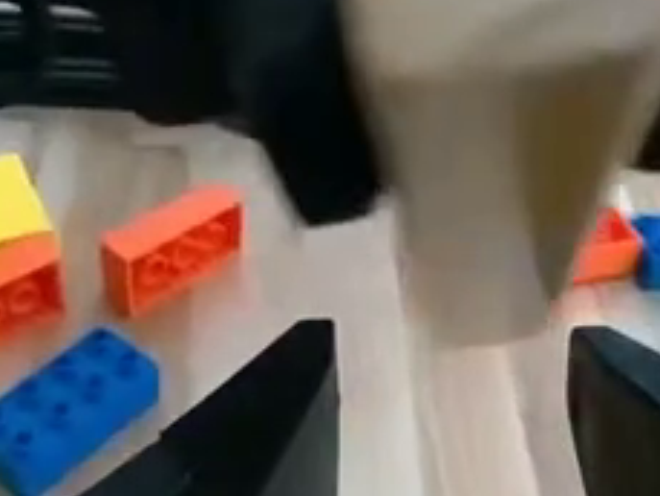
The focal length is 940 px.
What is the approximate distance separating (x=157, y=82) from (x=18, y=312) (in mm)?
293

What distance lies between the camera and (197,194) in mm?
425

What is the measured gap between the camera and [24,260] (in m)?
0.387

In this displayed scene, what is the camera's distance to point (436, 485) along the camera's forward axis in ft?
1.149

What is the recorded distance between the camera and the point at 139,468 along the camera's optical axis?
7.2 cm

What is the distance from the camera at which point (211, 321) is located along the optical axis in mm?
409

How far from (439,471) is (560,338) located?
0.094 m

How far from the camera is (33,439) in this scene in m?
0.329

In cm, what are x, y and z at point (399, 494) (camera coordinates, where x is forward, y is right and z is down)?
(34.7, 2.6, 9.0)

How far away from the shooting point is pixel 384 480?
35.1 centimetres

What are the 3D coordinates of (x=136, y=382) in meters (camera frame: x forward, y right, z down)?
(0.356, -0.071, 0.050)

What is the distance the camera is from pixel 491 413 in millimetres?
378

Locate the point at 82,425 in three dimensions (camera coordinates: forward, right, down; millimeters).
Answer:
(340, -87, 62)

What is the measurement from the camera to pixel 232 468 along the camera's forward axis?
0.072 metres

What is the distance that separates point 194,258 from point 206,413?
1.126 ft
